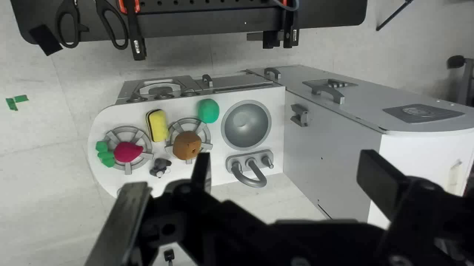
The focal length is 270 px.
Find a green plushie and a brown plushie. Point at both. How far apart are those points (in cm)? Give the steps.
Green plushie: at (208, 111), depth ≈ 76.3 cm
Brown plushie: at (186, 145), depth ≈ 75.2 cm
Difference across the image ≈ 11.2 cm
Depth difference = 76.3 - 75.2 = 1.1 cm
Total distance = sqrt(difference across the image^2 + depth difference^2) = sqrt(11.2^2 + 1.1^2) = 11.3 cm
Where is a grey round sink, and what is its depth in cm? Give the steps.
Pixel: (246, 127)
Edges: (221, 125), (271, 125)
Span in the image = 271 - 221 = 50 px
Physical span ≈ 16.1 cm
Distance = focal length * physical span / span in the image = 270 * 16.1 / 50 = 86.9 cm
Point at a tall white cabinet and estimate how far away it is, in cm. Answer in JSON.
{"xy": [326, 148], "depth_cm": 67.4}
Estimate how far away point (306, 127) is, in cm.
74.6
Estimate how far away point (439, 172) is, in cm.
54.7
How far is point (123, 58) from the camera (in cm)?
108.8
